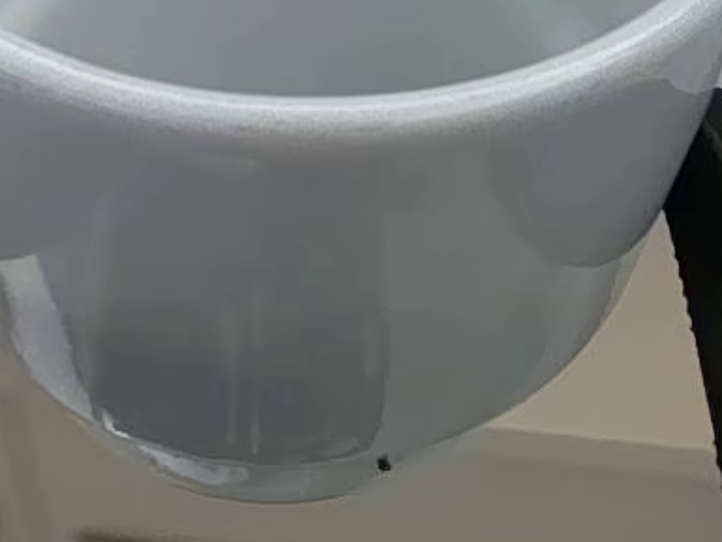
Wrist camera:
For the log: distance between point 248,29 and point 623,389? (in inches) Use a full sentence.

Measured in 3D, the distance from point 248,29 to point 623,389 is 12.3 inches.

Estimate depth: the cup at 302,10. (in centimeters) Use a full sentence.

The estimated depth of the cup at 302,10 from the camera is 13.6 centimeters.

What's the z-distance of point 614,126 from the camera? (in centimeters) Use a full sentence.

Point 614,126 lies at roughly 8.8 centimeters from the camera.

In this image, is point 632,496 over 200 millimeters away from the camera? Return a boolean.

true

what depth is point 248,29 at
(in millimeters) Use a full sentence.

Along the camera's viewing axis, point 248,29 is 134 millimeters out.

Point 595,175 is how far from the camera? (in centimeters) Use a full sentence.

The estimated depth of point 595,175 from the camera is 9.1 centimeters.

